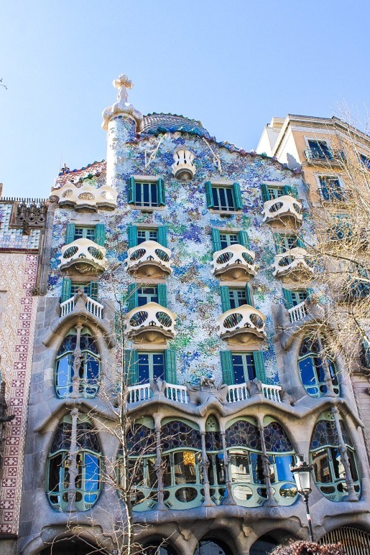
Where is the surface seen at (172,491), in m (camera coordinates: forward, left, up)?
(16.78, 0.39, -6.41)

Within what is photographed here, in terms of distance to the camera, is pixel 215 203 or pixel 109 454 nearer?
pixel 109 454

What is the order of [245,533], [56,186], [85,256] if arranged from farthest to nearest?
[56,186]
[85,256]
[245,533]

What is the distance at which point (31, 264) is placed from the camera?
68.8 ft

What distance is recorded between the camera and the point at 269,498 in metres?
16.8

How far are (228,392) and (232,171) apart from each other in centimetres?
1088

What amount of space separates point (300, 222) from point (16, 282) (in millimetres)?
11741

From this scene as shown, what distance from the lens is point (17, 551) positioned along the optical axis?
15.6m

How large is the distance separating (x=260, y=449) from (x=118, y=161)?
43.8 ft

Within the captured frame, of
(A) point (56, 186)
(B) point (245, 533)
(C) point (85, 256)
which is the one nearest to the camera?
(B) point (245, 533)

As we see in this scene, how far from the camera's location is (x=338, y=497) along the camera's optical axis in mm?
17510

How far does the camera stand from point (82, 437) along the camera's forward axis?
57.0ft

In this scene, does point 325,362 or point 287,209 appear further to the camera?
point 287,209

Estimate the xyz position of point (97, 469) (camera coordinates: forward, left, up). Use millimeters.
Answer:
(17030, 2664, -5830)

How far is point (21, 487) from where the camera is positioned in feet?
54.3

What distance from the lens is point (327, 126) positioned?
89.0 feet

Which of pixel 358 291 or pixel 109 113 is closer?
pixel 358 291

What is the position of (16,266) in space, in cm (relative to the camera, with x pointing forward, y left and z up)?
(2084, 621, 43)

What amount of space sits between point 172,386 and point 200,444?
6.62ft

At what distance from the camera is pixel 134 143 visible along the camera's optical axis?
82.2 feet

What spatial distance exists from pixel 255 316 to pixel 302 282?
2.86 m

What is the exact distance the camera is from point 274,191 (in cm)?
2524

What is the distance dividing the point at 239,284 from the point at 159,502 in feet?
29.2
